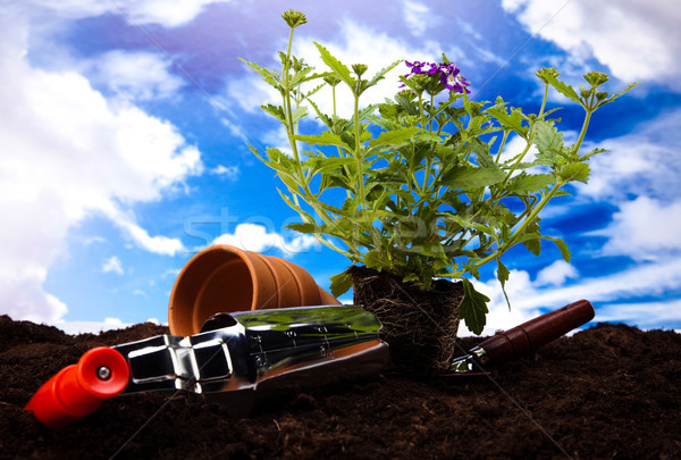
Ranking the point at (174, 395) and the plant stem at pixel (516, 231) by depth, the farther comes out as the plant stem at pixel (516, 231).
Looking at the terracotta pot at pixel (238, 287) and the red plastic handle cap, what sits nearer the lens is the red plastic handle cap.
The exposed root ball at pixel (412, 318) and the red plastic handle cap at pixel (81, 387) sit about 10.4 inches from each other.
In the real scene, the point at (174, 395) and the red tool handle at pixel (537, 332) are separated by 12.8 inches, point to point.
